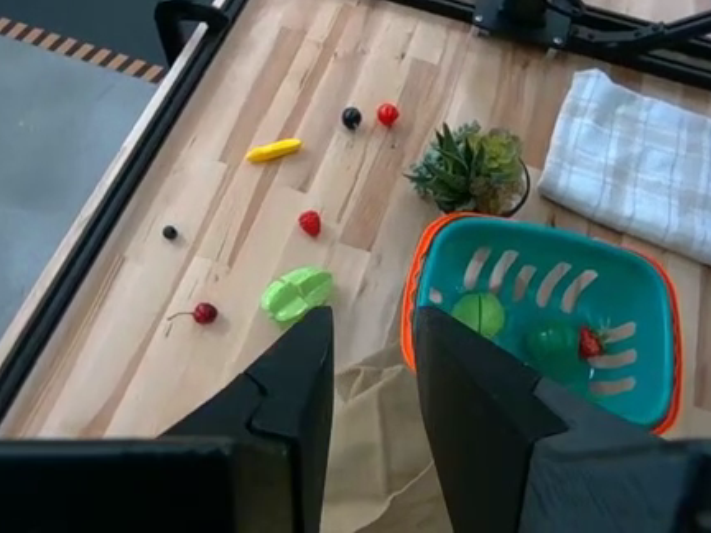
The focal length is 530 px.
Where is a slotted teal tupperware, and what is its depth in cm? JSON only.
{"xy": [624, 305], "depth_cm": 51.8}
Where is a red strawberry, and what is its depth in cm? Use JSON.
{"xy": [310, 217], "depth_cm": 58.5}
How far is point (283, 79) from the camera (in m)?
0.69
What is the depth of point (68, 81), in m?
1.77
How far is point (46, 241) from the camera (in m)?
1.53
